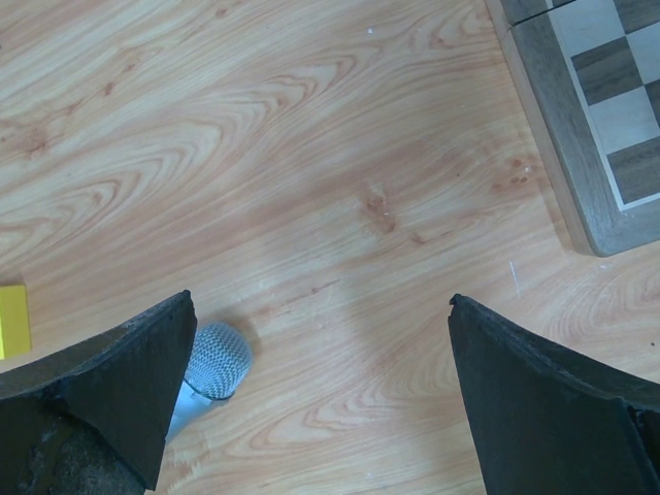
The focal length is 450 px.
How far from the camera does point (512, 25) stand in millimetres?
257

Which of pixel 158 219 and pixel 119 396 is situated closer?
pixel 119 396

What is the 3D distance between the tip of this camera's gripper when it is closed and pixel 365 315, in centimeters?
15.3

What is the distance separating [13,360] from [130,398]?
1.015 ft

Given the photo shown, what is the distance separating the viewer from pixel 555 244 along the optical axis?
0.282 meters

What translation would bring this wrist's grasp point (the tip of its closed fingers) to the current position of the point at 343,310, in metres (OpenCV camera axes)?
(0.012, 0.024, 0.150)

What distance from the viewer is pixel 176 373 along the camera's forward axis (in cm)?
13.0

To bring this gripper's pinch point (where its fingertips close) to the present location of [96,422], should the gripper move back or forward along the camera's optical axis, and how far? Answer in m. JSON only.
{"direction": "back", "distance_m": 0.065}

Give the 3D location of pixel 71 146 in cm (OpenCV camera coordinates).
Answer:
(-18.7, -7.3, 31.9)

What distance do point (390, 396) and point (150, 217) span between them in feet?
0.681

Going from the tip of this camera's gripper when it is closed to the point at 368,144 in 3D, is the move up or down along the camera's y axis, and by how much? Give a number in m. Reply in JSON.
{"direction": "up", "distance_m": 0.086}

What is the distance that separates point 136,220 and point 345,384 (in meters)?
0.186

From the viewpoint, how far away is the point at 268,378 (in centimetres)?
30.7

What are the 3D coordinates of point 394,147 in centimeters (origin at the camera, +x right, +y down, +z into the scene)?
(4.2, -6.5, 29.2)

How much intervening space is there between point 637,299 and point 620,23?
16.3 centimetres

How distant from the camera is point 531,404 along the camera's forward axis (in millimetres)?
91

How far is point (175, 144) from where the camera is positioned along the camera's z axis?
1.015 feet

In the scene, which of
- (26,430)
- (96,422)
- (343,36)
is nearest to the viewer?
(26,430)

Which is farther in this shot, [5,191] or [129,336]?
[5,191]

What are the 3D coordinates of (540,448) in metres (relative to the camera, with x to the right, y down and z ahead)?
(0.042, 0.040, 0.087)

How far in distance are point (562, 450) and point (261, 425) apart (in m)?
0.261

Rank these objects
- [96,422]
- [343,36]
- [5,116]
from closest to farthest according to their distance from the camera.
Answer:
1. [96,422]
2. [343,36]
3. [5,116]

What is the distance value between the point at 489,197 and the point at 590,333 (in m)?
0.107

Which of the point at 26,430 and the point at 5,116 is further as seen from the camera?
the point at 5,116

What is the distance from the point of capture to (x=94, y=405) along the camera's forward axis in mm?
82

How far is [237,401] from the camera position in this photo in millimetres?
311

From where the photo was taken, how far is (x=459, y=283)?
29.0 centimetres
